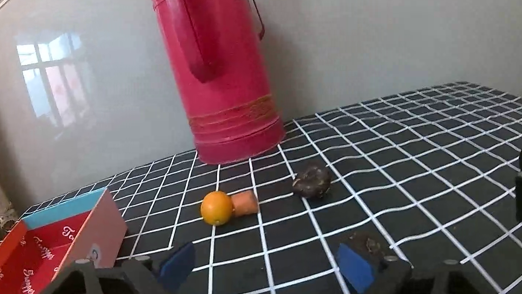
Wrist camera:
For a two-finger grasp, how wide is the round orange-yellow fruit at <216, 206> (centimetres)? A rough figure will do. 3 centimetres
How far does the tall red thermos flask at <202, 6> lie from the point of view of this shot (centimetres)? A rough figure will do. 30 centimetres
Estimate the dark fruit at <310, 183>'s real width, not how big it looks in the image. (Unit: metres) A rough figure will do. 0.04 metres
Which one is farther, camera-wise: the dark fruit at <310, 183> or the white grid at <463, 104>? The white grid
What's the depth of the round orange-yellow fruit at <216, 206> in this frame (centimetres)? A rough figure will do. 25 centimetres
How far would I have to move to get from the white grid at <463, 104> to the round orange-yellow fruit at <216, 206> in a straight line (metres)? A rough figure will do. 0.46 metres
